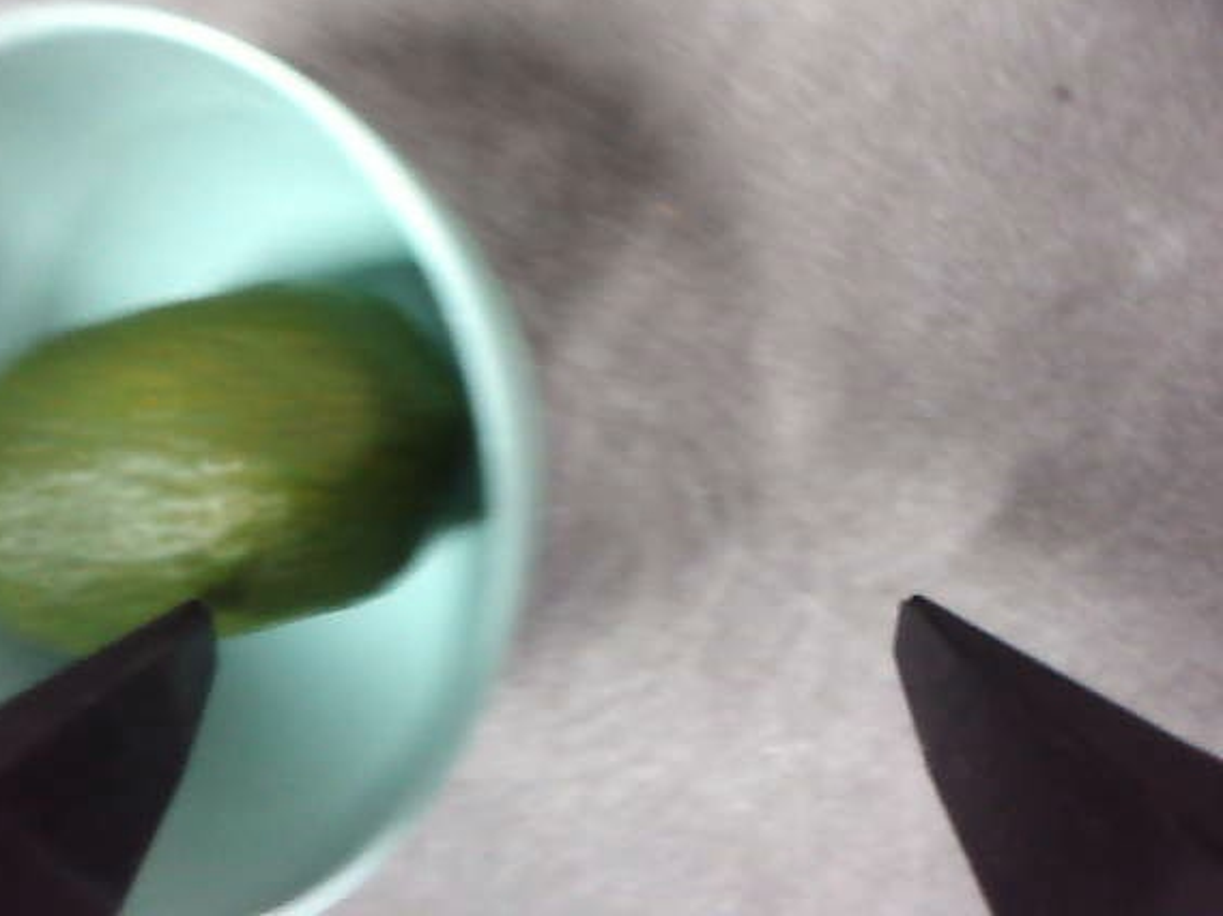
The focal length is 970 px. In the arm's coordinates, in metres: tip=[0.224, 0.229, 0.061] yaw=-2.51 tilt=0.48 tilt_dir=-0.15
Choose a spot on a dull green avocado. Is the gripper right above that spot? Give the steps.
Dull green avocado: pixel (246, 452)
Spot straight below the gripper: (634, 571)
Gap right in the picture ~ -0.035 m
Gap up in the picture ~ 0.022 m
Picture right, in the arm's axes = (cos(yaw), sin(yaw)) = (cos(-2.51), sin(-2.51)) = (-0.807, -0.590)
Picture up, in the arm's axes = (-sin(yaw), cos(yaw)) = (0.590, -0.807)
Move = gap right * picture right + gap up * picture up = -0.035 * (-0.807, -0.590) + 0.022 * (0.590, -0.807) = (0.041, 0.003) m
Target = tip + move = (0.224, 0.229) + (0.041, 0.003) = (0.265, 0.232) m
Length of the move = sqrt(0.041**2 + 0.003**2) = 0.041 m
Lined up (within 0.02 m)? 0.041 >= 0.02, so no
